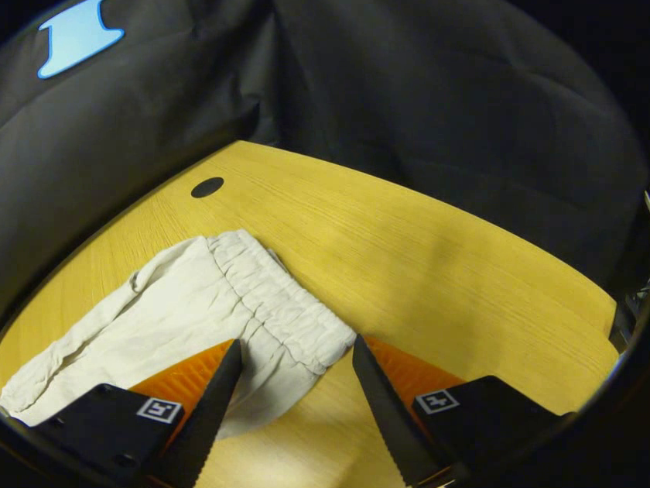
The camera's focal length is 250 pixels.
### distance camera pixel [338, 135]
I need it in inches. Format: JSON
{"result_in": 23.6}

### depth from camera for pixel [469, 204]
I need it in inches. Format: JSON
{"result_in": 18.9}

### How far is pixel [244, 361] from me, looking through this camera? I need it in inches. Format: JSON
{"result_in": 5.3}

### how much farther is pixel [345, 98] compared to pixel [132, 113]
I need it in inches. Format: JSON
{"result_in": 10.1}

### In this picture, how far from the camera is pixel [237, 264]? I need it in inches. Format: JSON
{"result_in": 7.2}

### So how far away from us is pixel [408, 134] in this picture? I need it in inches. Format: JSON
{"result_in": 19.3}

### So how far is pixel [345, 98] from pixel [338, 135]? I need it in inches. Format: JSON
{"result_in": 4.6}

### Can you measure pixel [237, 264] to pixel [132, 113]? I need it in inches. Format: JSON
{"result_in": 14.6}

